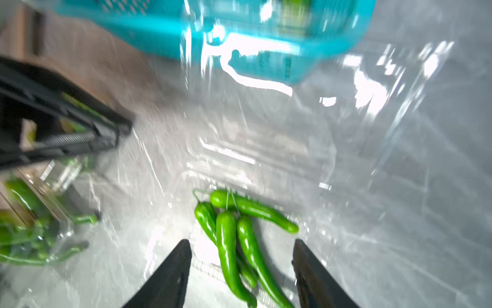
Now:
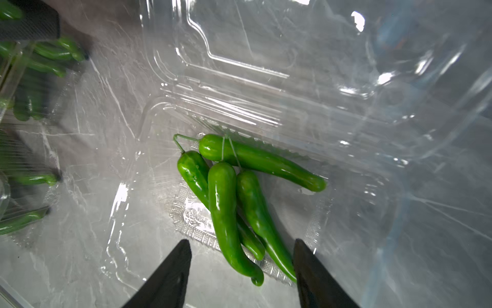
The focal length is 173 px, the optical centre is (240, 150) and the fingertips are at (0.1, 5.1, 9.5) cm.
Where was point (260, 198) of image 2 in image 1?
[253, 238]
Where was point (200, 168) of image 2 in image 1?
[210, 214]
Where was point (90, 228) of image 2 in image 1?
[119, 261]
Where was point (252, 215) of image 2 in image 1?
[248, 251]
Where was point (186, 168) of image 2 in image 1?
[201, 214]
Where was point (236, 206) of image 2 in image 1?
[236, 244]
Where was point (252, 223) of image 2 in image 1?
[247, 257]
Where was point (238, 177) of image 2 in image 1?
[237, 221]
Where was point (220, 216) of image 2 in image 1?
[224, 251]
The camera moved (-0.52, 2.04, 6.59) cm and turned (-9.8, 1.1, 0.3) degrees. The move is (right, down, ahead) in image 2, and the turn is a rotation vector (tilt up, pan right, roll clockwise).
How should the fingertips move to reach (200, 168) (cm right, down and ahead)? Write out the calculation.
Match in image 1: (210, 214)
Lens distortion: small, but non-square pixels can throw off triangulation
Estimated depth ~ 15.0 cm
Right of the camera ~ -3.6 cm
Down from the camera ~ 1.4 cm
Offset = (right, down, depth) - fingertips = (-3.6, 1.4, 15.0) - (0.1, 5.1, 9.5) = (-3.7, -3.7, 5.5) cm
Is that point where the fingertips would close? no
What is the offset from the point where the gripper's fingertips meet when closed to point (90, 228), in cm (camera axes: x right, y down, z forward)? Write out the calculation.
Match in image 1: (119, 261)
Lens distortion: small
Corrected for the turn = (119, 261) rotated by (9.8, -1.1, -0.3) degrees = (125, 225)
Disparity in x = 125 - 90 = 35 px
Pixels from centre = 125 - 240 = -115 px
Depth = (focal length * move right - pixels from centre * move ahead) / disparity = (173 * (-0.52) - (-115) * 6.59) / 35 = (-89.96 - (-757.85)) / 35 = 667.89 / 35 = 19.1 cm
Right of the camera ~ -16.6 cm
Down from the camera ~ 8.1 cm
Offset = (right, down, depth) - fingertips = (-16.6, 8.1, 19.1) - (0.1, 5.1, 9.5) = (-16.7, 3.0, 9.6) cm
Is that point where the fingertips would close? no
